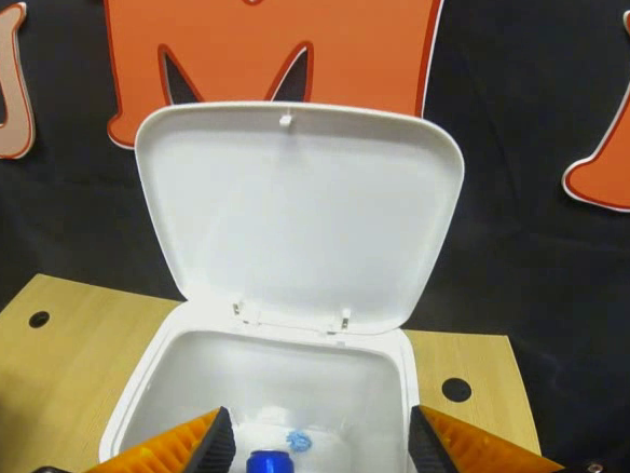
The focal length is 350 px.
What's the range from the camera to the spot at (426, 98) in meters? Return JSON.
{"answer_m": 0.268}

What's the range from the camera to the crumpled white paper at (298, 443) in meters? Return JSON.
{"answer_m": 0.361}

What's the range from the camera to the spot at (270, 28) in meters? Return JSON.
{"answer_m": 0.234}

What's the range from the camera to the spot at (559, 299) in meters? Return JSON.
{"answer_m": 0.443}

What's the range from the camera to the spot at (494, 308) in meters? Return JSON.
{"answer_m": 0.490}

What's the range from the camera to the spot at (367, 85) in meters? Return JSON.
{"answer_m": 0.265}

